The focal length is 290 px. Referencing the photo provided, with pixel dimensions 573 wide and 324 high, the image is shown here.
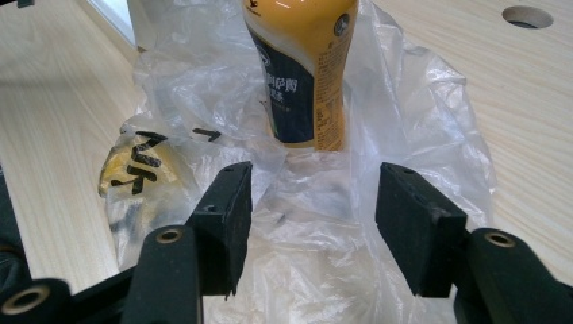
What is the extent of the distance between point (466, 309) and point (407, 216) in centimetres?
2.5

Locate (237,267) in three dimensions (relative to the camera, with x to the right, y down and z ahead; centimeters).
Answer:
(-1.3, 2.9, 8.0)

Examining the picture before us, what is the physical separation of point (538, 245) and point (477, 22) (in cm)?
26.4

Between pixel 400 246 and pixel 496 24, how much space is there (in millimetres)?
360

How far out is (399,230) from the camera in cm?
8.5

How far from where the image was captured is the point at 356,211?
7.58 inches

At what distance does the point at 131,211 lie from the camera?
0.173 metres

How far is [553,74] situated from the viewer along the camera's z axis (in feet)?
0.890

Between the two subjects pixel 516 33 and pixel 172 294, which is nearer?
pixel 172 294

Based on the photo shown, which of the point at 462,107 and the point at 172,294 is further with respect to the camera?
the point at 462,107

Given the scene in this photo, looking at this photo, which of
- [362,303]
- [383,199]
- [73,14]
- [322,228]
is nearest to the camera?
[383,199]

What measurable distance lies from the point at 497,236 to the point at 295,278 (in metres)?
0.131

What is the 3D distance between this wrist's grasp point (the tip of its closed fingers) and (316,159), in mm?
99

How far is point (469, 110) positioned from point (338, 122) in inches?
3.65

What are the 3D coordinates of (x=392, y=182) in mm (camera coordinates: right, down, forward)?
(32, 6, 89)

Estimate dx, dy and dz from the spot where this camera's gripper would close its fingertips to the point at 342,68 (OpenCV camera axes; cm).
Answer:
(2.4, -6.1, 5.8)

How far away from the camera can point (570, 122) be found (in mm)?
237

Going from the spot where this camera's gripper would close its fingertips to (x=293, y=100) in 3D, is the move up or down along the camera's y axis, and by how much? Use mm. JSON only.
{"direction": "up", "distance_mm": 43}

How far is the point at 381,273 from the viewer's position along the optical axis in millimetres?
173

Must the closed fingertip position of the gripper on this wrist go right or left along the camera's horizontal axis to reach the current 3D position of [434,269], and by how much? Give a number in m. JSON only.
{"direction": "right", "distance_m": 0.028}

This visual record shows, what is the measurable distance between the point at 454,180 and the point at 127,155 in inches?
8.35

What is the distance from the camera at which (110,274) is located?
19.3 cm

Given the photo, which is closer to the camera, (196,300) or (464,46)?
(196,300)

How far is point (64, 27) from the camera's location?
39.6cm

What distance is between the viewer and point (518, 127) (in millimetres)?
238

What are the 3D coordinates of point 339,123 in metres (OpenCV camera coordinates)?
(0.038, -0.027, 0.207)

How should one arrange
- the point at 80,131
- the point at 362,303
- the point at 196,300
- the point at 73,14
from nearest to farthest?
1. the point at 196,300
2. the point at 362,303
3. the point at 80,131
4. the point at 73,14
